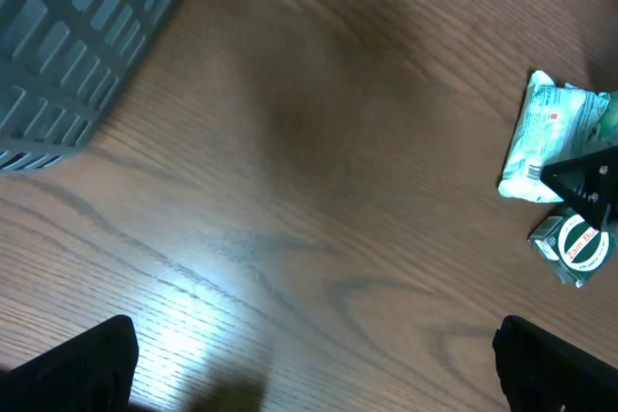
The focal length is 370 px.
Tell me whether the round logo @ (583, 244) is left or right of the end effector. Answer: right
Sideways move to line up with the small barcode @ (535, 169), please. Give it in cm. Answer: right by 20.7 centimeters
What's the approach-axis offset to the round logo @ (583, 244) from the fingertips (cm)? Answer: 23.2 centimeters
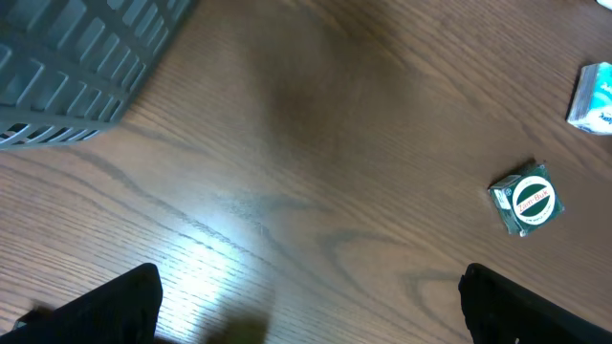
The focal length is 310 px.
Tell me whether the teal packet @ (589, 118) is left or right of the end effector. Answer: right
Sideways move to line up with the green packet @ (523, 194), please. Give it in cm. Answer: right by 24.5 centimeters
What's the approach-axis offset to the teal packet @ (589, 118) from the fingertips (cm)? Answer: 27.9 centimeters
